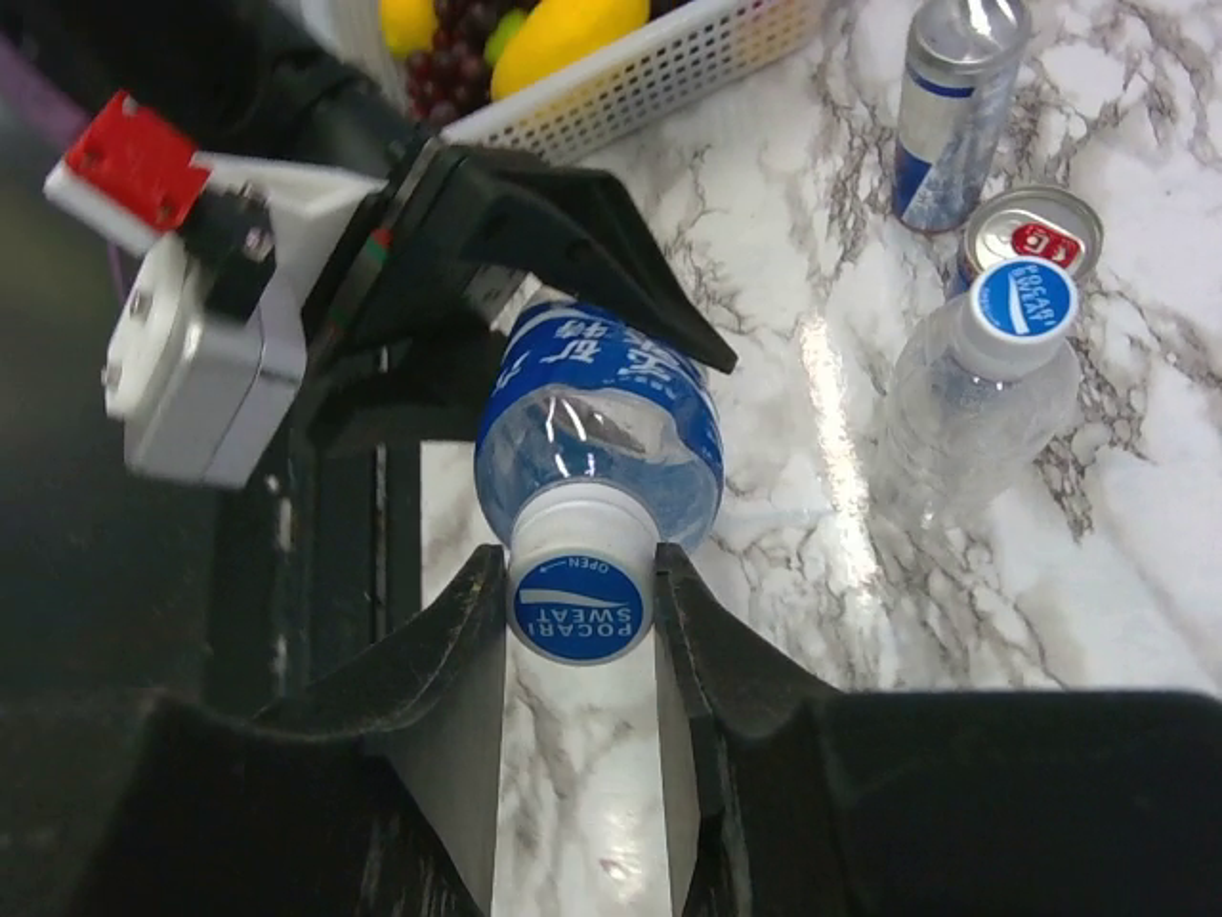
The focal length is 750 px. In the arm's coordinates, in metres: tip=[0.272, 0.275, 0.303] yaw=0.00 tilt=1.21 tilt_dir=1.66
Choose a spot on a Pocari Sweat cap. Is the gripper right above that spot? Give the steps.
Pocari Sweat cap: at (581, 593)
Going straight down, the gripper lands at: (585, 561)
Offset right in the image: about 0.003 m
Offset up in the image: about -0.008 m
Image right, in the arm's axes = (cos(yaw), sin(yaw)) = (cos(0.00), sin(0.00)) = (1.000, 0.000)
Image up, in the arm's axes = (-sin(yaw), cos(yaw)) = (0.000, 1.000)
Move = offset right * image right + offset up * image up = 0.003 * (1.000, 0.000) + (-0.008) * (0.000, 1.000) = (0.003, -0.008) m
Target = tip + move = (0.272, 0.275) + (0.003, -0.008) = (0.275, 0.267) m
Distance to move = sqrt(0.003^2 + (-0.008)^2) = 0.009 m
Lined up (within 0.02 m)? 0.009 < 0.02, so yes
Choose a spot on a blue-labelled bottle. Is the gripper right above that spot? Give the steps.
Blue-labelled bottle: at (592, 430)
Going straight down, the gripper lands at: (585, 561)
Offset right in the image: about -0.002 m
Offset up in the image: about 0.032 m
Image right, in the arm's axes = (cos(yaw), sin(yaw)) = (cos(0.00), sin(0.00)) = (1.000, 0.000)
Image up, in the arm's axes = (-sin(yaw), cos(yaw)) = (0.000, 1.000)
Move = offset right * image right + offset up * image up = -0.002 * (1.000, 0.000) + 0.032 * (0.000, 1.000) = (-0.002, 0.032) m
Target = tip + move = (0.272, 0.275) + (-0.002, 0.032) = (0.270, 0.307) m
Distance to move = sqrt((-0.002)^2 + 0.032^2) = 0.032 m
Lined up (within 0.02 m)? 0.032 >= 0.02, so no
